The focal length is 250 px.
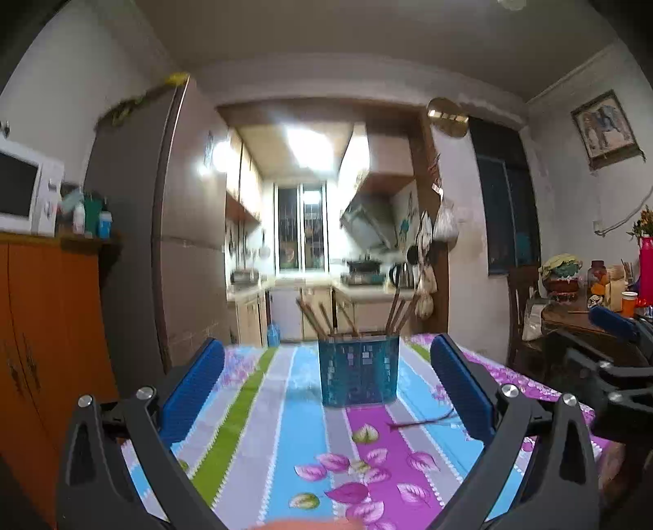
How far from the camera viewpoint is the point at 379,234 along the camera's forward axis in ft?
7.585

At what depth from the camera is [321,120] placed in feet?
5.270

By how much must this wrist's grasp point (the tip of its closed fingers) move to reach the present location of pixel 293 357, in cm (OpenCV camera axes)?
(-10.2, 22.8, 58.5)

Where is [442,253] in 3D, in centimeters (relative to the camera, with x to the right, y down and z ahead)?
(72.6, -10.4, 147.6)

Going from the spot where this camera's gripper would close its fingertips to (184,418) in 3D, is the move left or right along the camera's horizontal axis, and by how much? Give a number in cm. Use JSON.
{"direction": "left", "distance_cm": 5.4}

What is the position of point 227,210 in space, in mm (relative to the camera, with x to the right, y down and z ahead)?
(-1118, -663, 2605)

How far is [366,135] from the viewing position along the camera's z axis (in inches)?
67.16

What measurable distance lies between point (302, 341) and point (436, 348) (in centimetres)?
317.5

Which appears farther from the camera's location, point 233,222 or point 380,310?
point 233,222

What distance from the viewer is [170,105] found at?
27.25 inches

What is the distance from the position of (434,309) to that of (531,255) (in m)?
1.150

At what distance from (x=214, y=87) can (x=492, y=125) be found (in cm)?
234.3

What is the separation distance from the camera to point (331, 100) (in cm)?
139.5

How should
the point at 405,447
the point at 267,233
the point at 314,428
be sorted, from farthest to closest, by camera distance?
the point at 267,233, the point at 314,428, the point at 405,447

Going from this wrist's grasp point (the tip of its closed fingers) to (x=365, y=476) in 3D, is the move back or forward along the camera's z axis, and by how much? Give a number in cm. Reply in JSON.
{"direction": "forward", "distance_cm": 10.4}

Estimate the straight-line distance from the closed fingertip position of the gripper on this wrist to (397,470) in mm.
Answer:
265

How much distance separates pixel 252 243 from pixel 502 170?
10.421 feet

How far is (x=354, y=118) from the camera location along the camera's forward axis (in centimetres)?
159.2

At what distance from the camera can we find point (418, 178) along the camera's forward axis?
1663 mm

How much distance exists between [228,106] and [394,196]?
5.469 ft

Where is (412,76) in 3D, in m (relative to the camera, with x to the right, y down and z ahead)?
(0.661, -1.503, 1.433)

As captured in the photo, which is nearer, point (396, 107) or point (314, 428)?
point (314, 428)

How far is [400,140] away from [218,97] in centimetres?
141.2

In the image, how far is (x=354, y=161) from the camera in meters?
2.174

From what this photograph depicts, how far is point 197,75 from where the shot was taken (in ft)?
4.297

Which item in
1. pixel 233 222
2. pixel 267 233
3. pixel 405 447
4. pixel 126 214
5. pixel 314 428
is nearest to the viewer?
pixel 405 447
